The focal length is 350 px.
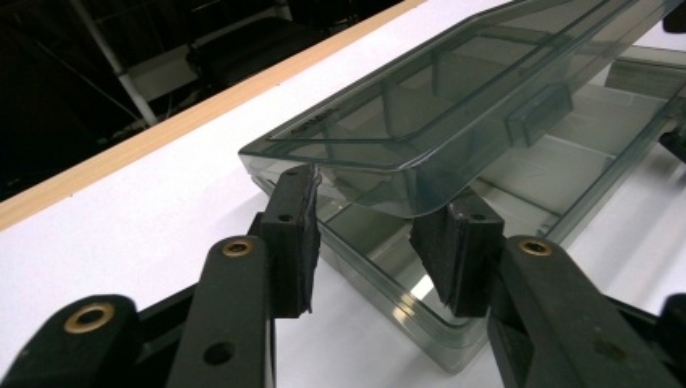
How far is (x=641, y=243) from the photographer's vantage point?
0.150 metres

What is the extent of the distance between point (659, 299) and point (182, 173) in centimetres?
28.0

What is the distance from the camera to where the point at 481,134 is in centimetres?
8.7

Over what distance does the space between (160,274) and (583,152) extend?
0.703 ft

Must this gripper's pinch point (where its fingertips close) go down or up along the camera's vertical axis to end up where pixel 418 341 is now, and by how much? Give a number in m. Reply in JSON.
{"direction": "down", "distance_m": 0.050}

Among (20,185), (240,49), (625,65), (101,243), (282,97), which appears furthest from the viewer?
(20,185)

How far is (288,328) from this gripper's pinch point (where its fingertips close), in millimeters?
76

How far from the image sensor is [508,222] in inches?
6.74

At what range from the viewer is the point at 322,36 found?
113.1 centimetres

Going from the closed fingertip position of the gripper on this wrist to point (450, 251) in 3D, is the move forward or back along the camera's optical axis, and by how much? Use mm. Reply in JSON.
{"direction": "back", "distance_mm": 31}

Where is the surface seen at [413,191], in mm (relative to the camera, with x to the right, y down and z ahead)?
(17, 0, 82)

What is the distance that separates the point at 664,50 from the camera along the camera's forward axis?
0.595 ft

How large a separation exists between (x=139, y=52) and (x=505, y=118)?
5.122 ft

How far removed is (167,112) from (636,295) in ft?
5.832

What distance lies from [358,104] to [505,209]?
9.9 cm

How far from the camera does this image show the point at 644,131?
14.0cm

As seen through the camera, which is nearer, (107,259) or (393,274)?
(393,274)

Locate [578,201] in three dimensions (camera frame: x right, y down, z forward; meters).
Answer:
(0.083, 0.003, 0.122)

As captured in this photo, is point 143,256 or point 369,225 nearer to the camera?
point 369,225

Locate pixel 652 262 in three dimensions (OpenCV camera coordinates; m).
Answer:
(0.128, 0.029, 0.143)

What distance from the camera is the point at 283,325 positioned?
156 millimetres

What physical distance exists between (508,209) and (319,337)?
0.111 metres

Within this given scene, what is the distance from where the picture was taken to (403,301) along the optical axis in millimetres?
111

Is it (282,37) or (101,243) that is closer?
(101,243)

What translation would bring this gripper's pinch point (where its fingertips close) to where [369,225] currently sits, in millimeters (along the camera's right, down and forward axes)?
(3, 9, 55)

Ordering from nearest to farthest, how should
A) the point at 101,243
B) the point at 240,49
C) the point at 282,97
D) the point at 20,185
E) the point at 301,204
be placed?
the point at 301,204
the point at 101,243
the point at 282,97
the point at 240,49
the point at 20,185

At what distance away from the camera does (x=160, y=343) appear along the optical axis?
0.060m
